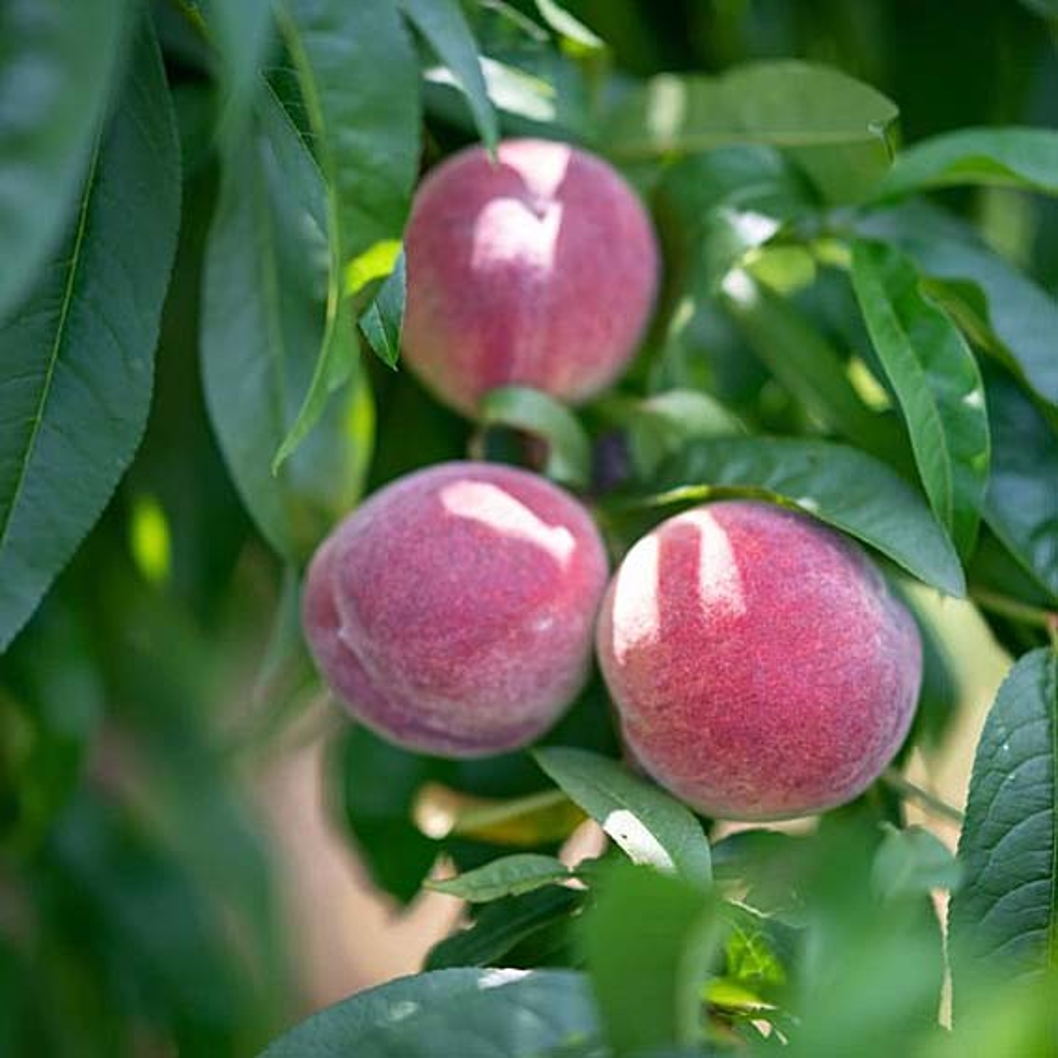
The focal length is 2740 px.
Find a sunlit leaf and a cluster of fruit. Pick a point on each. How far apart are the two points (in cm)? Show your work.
Sunlit leaf: at (928, 387), depth ≈ 58.6 cm
Cluster of fruit: at (529, 560), depth ≈ 58.6 cm
Difference in the image plane ≈ 9.3 cm
Depth difference = 58.6 - 58.6 = 0.0 cm
Straight-line distance = √(difference in the image plane² + depth difference²) = √(9.3² + 0.0²) = 9.3 cm
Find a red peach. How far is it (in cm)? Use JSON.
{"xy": [758, 661], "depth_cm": 56.1}
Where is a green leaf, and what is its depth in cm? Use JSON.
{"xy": [278, 338], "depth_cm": 65.0}
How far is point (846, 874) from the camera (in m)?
0.450
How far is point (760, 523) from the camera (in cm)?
58.0
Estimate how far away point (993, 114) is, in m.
0.801
